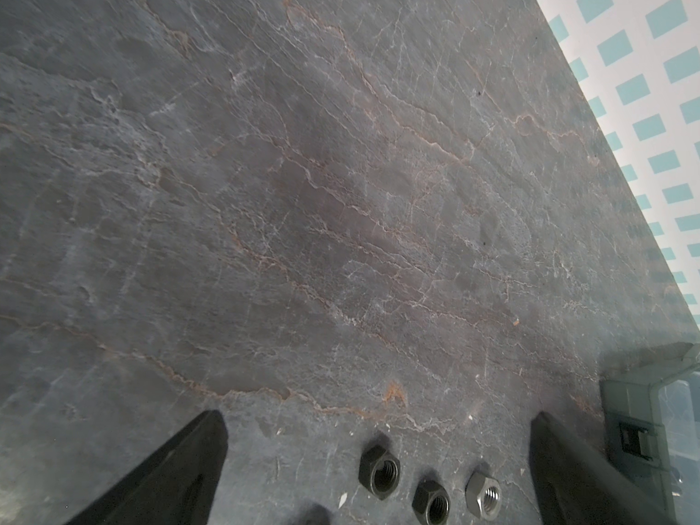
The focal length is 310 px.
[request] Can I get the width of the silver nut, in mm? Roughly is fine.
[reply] 29
